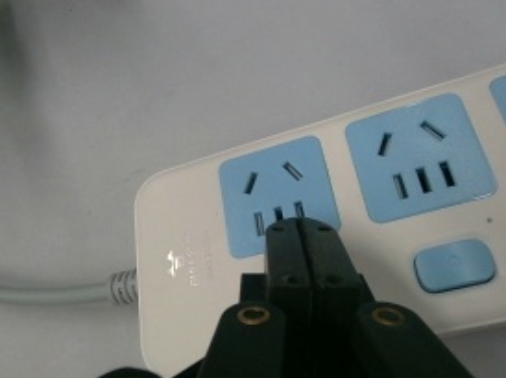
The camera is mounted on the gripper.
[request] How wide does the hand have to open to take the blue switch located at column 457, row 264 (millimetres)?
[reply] About 11mm
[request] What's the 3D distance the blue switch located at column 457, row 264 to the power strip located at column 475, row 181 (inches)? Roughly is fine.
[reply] About 1in
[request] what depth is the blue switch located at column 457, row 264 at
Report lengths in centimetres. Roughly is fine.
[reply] About 10cm
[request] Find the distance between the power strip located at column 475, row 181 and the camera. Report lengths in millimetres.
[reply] About 108mm
